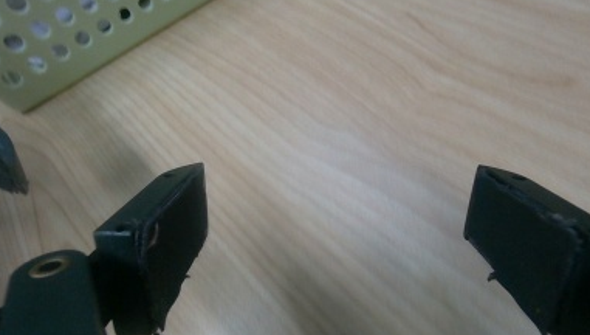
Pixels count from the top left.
The real-world distance between point 442,134 and the basket at 92,30 is approximately 21 centimeters.
In this photo, of point 442,134 and the basket at 92,30, the more distant one is the basket at 92,30.
Out of point 285,264 and point 155,33, the one further from the camera is point 155,33.
The depth of point 268,27 is 22 centimeters.
The distance from the camera to point 372,73 is 19 centimeters.
The camera sees point 579,293 at a depth of 6 centimeters.
